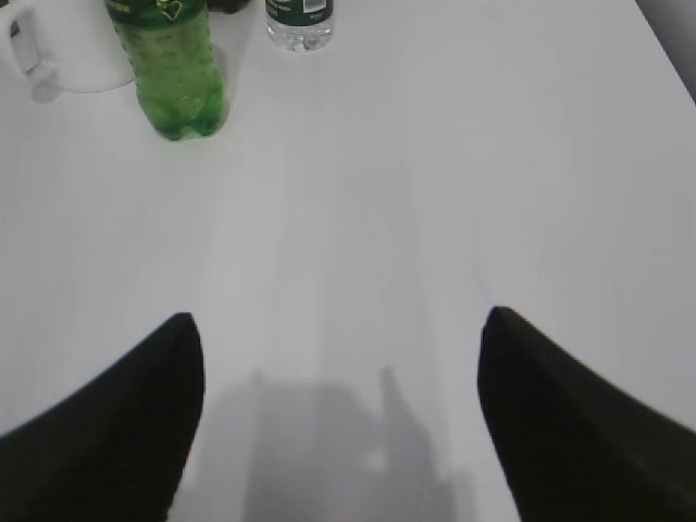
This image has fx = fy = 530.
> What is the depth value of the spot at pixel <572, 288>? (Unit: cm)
Looks like 31.7 cm.
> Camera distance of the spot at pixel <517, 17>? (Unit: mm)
Around 459 mm.
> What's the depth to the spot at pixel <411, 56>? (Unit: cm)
43.0 cm or so.
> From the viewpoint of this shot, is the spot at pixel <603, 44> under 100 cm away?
yes
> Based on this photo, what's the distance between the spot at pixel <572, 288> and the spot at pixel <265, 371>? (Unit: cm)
Around 18.4 cm.
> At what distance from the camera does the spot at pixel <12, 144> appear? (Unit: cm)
Roughly 37.1 cm from the viewpoint.
